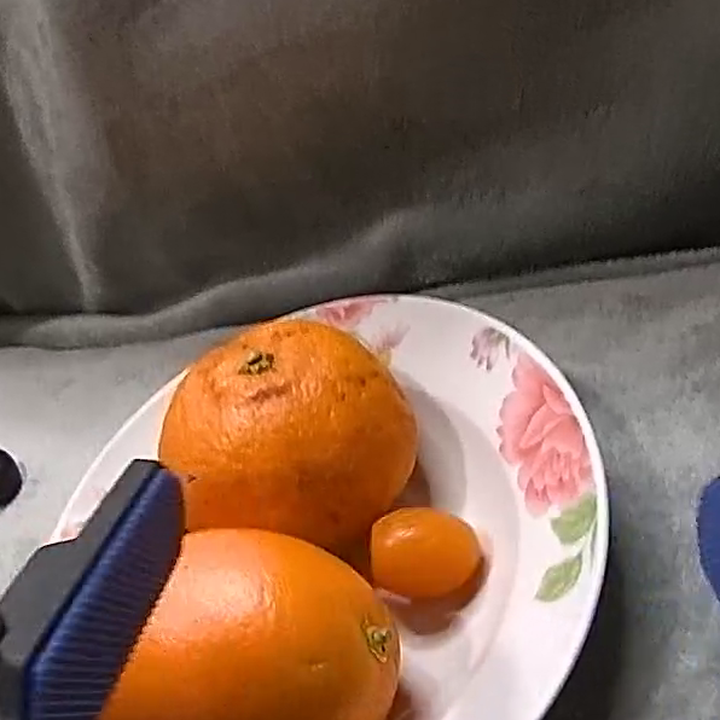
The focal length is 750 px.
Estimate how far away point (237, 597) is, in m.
0.135
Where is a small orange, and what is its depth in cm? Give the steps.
Pixel: (419, 550)
Endpoints: (370, 553), (481, 553)
Size in the image = 481 − 370 = 111 px
Actual size ≈ 2.7 cm
Depth = focal length × actual size / size in the image = 750 × 2.7 / 111 = 18.2 cm
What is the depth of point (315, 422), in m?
0.182
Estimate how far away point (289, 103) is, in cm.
24.8
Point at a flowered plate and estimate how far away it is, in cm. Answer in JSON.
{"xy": [506, 452], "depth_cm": 19.3}
